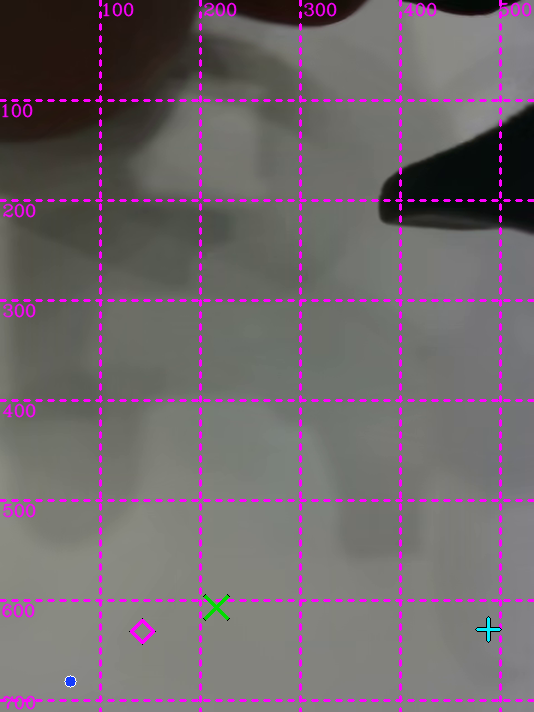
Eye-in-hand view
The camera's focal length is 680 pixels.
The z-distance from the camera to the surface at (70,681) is 16.6 centimeters.
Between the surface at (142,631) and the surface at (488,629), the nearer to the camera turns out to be the surface at (142,631).
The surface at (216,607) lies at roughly 17.6 centimeters from the camera.
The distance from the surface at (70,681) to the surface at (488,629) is 11.6 centimeters.
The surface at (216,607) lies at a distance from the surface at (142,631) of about 1.9 centimeters.
